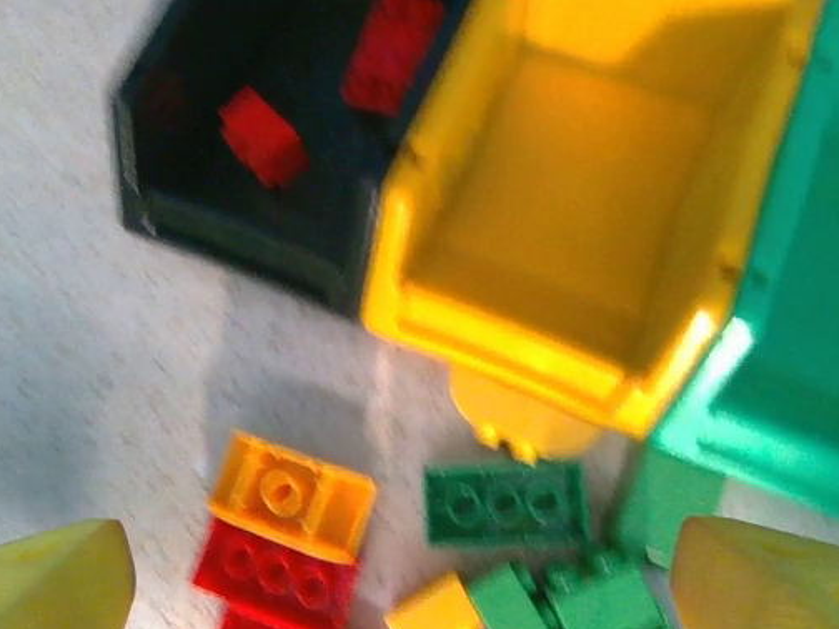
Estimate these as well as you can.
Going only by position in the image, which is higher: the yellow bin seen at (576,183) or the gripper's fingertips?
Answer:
the yellow bin seen at (576,183)
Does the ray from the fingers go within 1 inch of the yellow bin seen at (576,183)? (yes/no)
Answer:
no
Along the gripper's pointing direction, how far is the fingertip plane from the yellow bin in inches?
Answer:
9.3 inches
